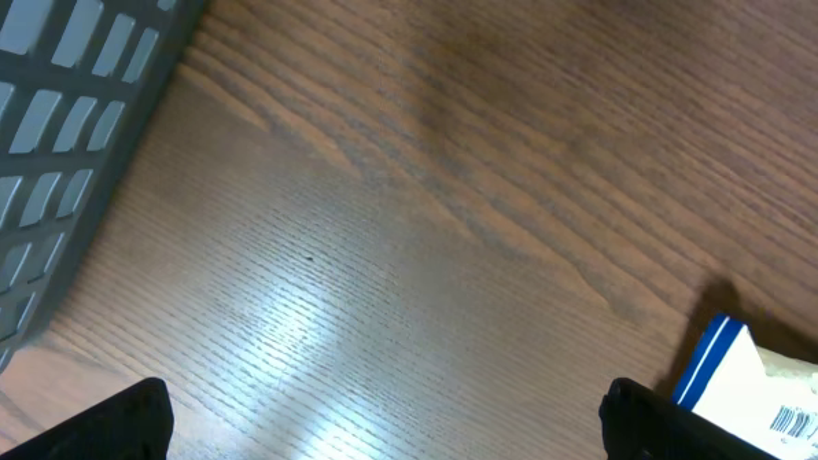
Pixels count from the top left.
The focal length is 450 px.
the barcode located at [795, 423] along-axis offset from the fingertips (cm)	10.9
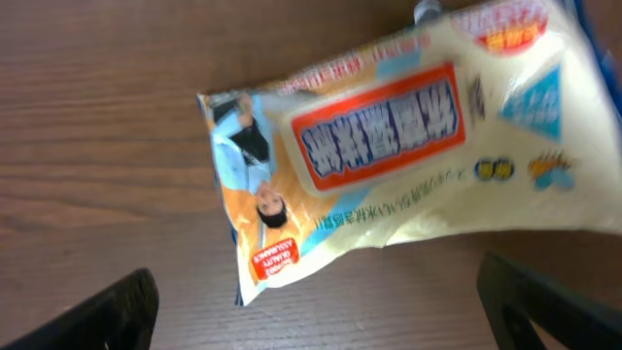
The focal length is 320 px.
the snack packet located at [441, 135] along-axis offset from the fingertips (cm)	8.1
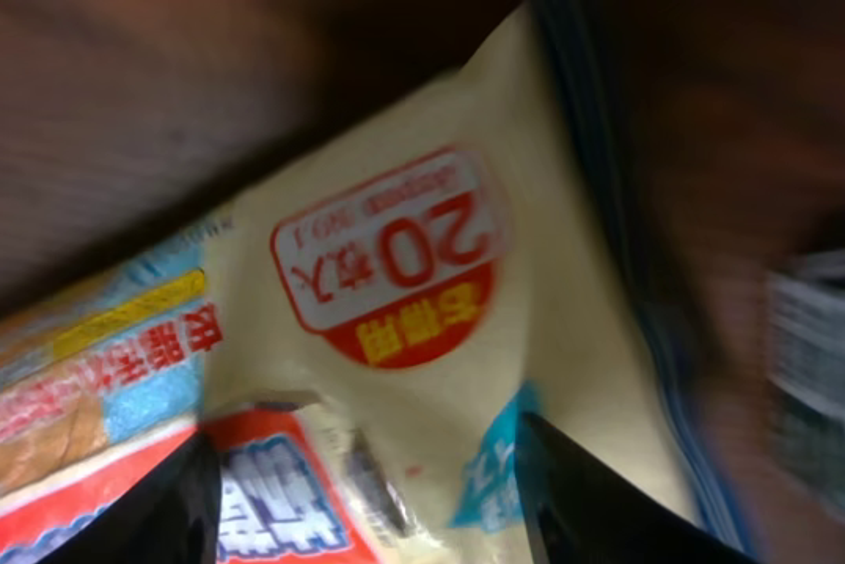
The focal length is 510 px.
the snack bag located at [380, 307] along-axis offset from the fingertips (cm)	1.0
